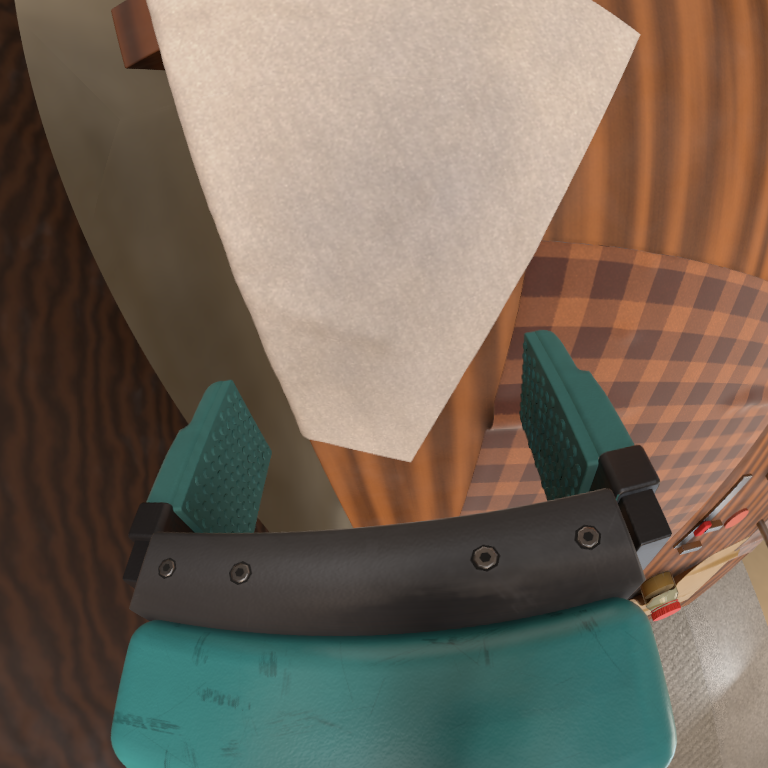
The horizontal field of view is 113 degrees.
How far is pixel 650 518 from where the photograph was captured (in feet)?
0.20

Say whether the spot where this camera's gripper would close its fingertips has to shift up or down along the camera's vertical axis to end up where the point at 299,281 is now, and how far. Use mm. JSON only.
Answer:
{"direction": "up", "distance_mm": 65}

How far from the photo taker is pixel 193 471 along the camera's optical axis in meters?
0.09

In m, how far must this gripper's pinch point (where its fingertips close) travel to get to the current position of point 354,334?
0.12

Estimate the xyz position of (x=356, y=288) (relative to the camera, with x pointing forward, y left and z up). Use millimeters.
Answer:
(225, 16, 56)

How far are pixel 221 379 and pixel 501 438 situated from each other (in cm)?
65.0

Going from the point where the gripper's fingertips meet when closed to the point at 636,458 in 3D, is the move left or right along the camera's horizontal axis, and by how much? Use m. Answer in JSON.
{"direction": "right", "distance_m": 0.054}

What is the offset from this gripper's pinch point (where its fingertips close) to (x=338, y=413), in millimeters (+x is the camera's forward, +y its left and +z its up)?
(158, 33, -17)

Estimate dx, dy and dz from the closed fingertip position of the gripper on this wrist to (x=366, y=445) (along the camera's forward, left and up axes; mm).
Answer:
(180, 13, -44)

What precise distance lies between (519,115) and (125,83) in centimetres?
72.7

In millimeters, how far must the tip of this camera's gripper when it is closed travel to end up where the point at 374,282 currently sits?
112

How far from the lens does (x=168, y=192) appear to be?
61.8 cm

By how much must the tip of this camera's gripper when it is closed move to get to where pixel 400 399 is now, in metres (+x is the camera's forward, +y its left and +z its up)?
(0.149, -0.012, -0.006)

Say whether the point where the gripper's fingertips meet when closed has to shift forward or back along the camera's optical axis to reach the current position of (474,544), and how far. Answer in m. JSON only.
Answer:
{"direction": "back", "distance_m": 0.072}

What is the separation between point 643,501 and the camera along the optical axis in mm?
64

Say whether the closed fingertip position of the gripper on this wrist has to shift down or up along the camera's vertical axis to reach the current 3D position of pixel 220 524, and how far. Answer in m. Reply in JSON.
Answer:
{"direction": "down", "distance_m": 0.035}

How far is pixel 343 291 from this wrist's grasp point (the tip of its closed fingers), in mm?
114

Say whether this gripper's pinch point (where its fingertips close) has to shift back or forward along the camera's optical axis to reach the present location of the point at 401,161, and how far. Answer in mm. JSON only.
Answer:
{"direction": "forward", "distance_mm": 46}

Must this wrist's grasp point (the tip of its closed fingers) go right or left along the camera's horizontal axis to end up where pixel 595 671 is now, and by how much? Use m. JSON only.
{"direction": "right", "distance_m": 0.030}

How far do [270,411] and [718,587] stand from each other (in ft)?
9.09
